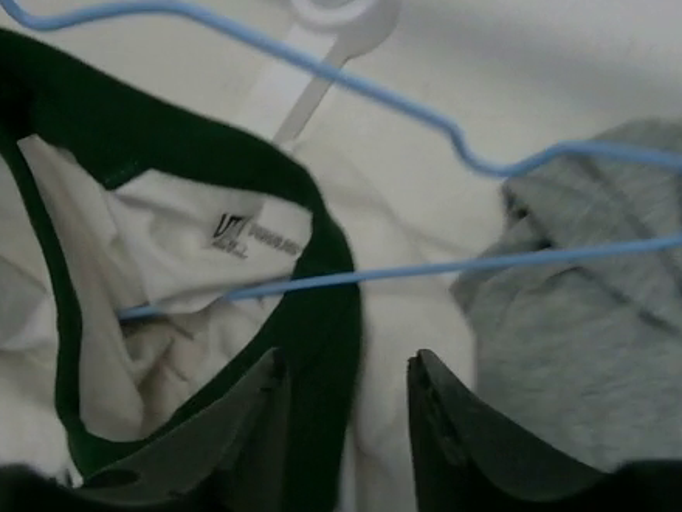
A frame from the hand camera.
Q: The spot at pixel (676,34) or the spot at pixel (104,62), farther from camera? Return JSON.
A: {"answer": "spot at pixel (104,62)"}
Q: The spot at pixel (403,501) or the spot at pixel (360,79), farther from camera? Return JSON.
A: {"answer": "spot at pixel (360,79)"}
Q: The spot at pixel (113,213) or the spot at pixel (411,114), farther from camera? Return JSON.
A: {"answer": "spot at pixel (411,114)"}
